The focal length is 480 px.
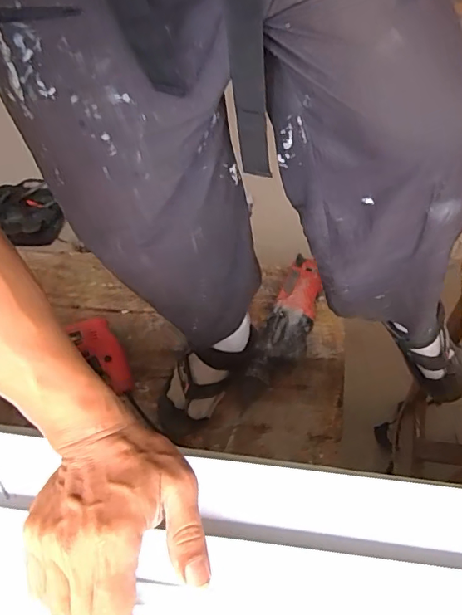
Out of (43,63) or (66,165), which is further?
(66,165)

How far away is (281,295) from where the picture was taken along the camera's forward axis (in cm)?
97.5

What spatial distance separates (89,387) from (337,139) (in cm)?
31.2

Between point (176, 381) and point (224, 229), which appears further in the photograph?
point (176, 381)

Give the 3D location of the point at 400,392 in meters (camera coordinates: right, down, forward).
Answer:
(0.567, 0.285, 1.538)

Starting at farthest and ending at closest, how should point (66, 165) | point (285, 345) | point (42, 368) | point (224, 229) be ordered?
1. point (285, 345)
2. point (224, 229)
3. point (66, 165)
4. point (42, 368)

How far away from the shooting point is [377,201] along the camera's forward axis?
469 mm

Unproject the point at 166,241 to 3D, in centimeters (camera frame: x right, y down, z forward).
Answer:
(-7.6, -8.0, 60.8)

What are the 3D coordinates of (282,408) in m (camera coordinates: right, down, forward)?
(0.100, 0.192, 0.899)

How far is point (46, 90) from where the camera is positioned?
46.9 cm

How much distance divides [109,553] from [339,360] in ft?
2.333

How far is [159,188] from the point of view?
0.541 meters

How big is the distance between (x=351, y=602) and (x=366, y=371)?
72.0 cm

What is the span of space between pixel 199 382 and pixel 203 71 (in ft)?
1.900

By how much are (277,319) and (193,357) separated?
0.577 feet

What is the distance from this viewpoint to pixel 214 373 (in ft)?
2.989

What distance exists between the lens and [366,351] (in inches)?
65.00

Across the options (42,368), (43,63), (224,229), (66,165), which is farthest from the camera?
(224,229)

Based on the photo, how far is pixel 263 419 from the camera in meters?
0.893

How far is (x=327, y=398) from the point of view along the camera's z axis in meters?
0.906

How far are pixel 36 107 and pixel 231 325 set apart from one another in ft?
1.567

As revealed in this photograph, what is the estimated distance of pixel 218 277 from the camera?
0.715 m

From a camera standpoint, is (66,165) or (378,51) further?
(66,165)
